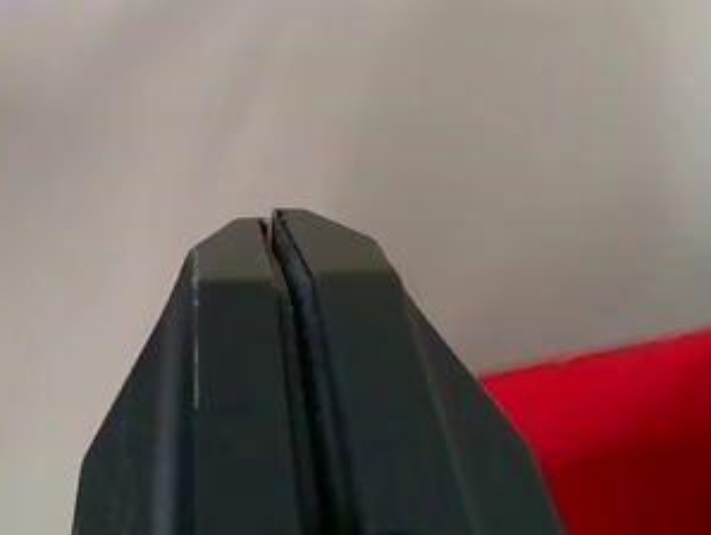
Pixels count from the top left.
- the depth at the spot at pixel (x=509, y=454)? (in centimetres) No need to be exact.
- Roughly 7 cm.
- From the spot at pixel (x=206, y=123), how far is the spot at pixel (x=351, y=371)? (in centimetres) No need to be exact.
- The distance is about 17 cm.
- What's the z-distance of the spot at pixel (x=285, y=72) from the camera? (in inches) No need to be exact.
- Its depth is about 9 in.
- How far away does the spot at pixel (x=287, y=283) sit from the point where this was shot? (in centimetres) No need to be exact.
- 8 cm, roughly.
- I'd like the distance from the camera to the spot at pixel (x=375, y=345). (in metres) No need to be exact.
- That's 0.07 m.
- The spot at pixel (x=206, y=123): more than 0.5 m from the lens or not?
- No.
